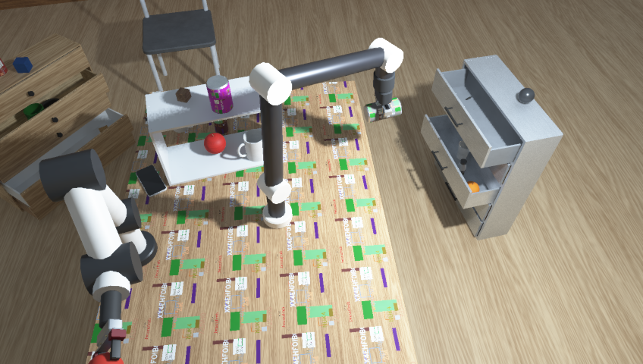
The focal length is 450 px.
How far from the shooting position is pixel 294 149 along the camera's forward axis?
5.937ft

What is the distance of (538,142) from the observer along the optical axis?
1.869 metres

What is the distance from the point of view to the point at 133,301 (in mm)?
1390

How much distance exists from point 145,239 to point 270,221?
41.0 centimetres

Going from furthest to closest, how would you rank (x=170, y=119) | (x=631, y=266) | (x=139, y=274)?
(x=631, y=266) → (x=170, y=119) → (x=139, y=274)

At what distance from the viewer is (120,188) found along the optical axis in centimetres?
263.1

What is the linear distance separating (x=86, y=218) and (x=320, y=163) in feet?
3.033

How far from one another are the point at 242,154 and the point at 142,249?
1.732ft

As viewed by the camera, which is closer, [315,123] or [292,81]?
[292,81]

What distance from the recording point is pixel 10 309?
2.153 metres

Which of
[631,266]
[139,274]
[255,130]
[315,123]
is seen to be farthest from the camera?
[631,266]

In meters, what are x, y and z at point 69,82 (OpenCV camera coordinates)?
(-1.419, -0.561, 2.556)

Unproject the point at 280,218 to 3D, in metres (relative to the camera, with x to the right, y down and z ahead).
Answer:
(-0.138, 0.123, 1.550)

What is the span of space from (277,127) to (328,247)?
0.478m

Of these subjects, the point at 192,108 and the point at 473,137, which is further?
the point at 473,137

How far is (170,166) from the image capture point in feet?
5.696

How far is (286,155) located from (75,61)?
1432 millimetres

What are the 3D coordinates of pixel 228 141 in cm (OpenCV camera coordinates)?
(-37.3, -16.3, 182.4)

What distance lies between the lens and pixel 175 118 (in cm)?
151.9

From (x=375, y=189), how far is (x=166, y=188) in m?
0.770

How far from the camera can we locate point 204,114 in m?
1.532

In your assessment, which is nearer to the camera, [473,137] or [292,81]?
[292,81]

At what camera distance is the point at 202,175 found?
5.601 feet
